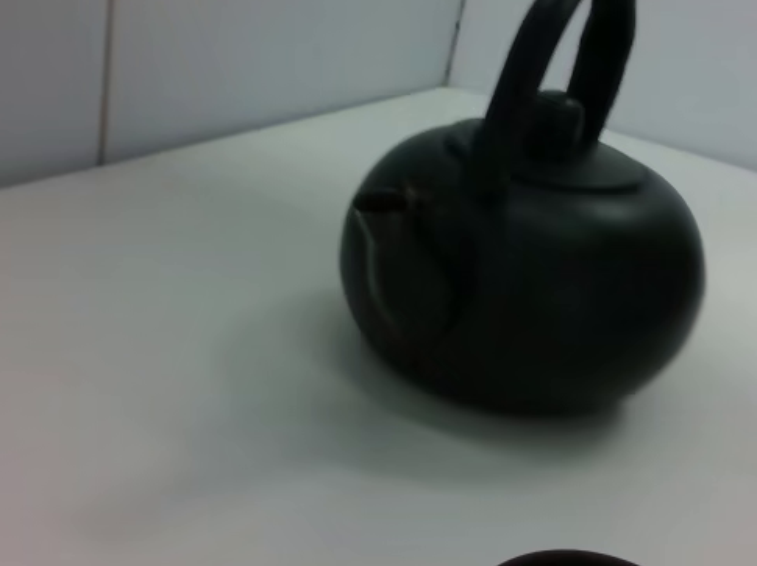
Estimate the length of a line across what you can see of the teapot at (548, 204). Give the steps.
Real size ~ 11.1 cm
Edge pixels: (459, 122), (687, 332)
Apparent size = sqrt((687 - 459)**2 + (332 - 122)**2) = 310 px
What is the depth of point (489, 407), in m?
0.339
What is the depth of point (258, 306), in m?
0.392
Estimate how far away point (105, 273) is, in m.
0.396
